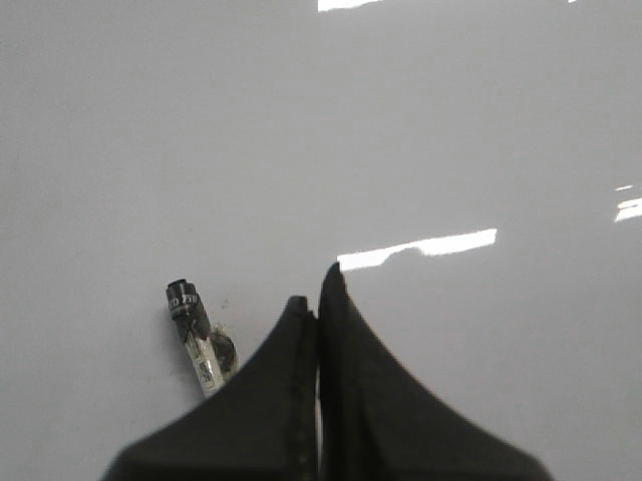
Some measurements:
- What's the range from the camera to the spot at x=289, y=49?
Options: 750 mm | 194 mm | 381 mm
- 381 mm
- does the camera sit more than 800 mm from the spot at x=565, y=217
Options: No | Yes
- No
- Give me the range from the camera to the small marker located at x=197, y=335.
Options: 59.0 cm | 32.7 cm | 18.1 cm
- 32.7 cm
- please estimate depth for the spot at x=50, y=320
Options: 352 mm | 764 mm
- 352 mm
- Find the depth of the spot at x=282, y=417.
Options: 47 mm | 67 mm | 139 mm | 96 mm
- 67 mm
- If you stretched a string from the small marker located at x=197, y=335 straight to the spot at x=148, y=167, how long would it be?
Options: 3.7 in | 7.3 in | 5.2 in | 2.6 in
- 5.2 in
